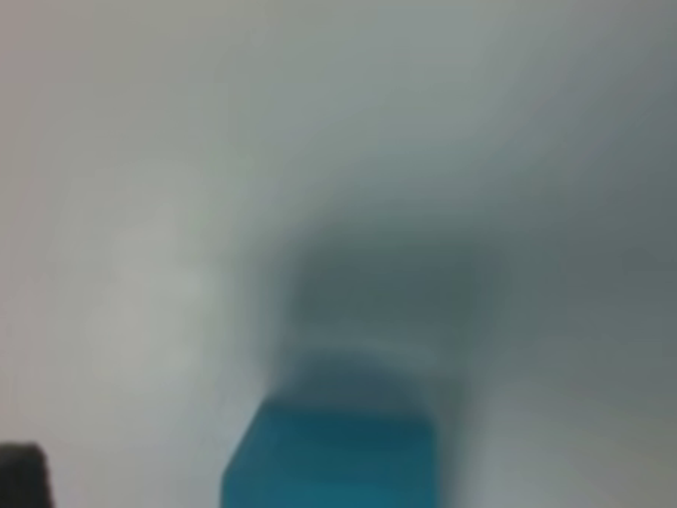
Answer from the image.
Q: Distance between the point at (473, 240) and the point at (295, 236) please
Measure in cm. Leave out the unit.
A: 4.0
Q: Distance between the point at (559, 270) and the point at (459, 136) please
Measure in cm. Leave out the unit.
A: 3.7
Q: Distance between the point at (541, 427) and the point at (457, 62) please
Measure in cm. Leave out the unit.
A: 8.4
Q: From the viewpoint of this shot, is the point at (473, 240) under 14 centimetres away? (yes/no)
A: no
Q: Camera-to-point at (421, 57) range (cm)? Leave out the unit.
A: 19.6
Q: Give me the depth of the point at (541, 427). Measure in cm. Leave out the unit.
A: 20.3
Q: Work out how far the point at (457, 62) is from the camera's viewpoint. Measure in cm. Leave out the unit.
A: 19.5
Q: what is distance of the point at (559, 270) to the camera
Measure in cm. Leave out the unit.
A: 19.9
